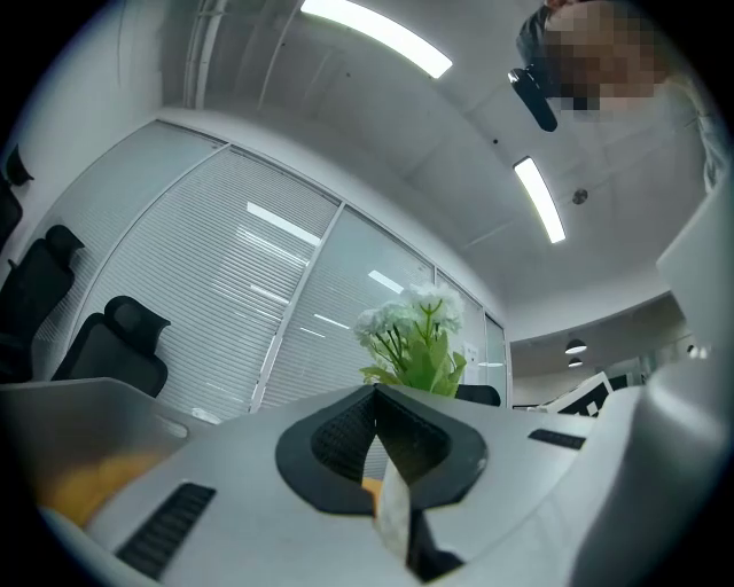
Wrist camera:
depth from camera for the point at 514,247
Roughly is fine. Approximately 235 cm
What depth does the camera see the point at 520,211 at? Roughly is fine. Approximately 188 cm
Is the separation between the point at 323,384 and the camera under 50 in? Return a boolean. True
